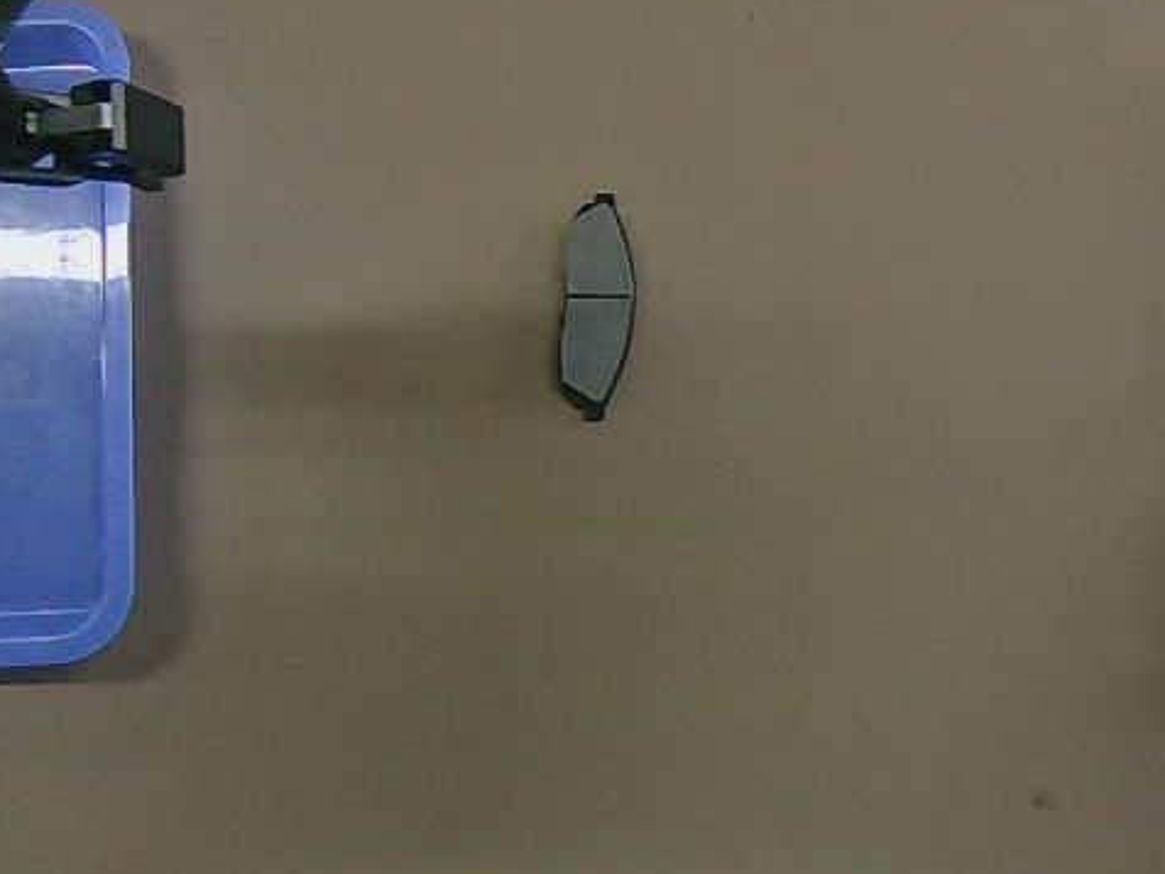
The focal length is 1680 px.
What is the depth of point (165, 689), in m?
0.842
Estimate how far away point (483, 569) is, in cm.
84.9
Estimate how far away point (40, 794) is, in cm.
83.5
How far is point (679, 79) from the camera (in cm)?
88.0
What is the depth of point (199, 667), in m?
0.844
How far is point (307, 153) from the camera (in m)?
0.876
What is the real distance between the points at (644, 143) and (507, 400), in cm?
15.2
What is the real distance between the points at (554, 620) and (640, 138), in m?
0.253
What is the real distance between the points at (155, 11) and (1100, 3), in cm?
49.7
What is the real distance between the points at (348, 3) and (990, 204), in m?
0.353
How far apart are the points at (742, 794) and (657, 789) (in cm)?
4.3
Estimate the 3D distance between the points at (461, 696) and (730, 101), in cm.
33.5
